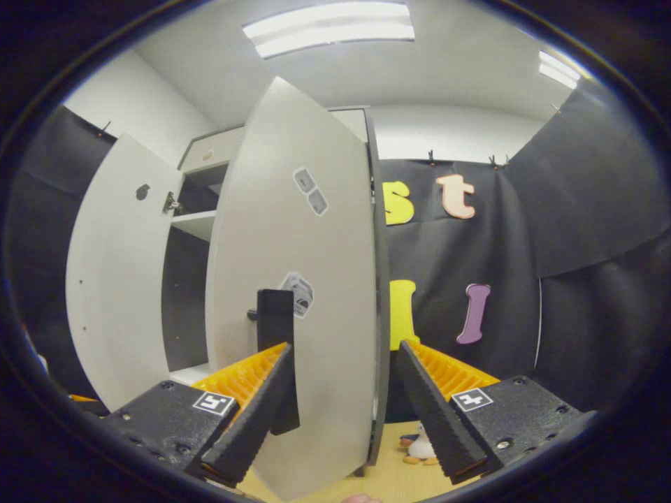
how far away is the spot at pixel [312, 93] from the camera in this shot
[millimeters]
1365 millimeters from the camera.
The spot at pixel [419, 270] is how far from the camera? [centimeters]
Estimated at 79.4 centimeters.
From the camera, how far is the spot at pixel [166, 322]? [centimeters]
The spot at pixel [166, 322] sits about 40.7 centimeters away.
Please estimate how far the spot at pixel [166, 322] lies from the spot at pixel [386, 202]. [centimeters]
approx 94.4 centimeters
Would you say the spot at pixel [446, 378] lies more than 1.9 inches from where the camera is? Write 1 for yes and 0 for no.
1
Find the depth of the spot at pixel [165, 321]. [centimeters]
Depth: 40.5 centimeters.
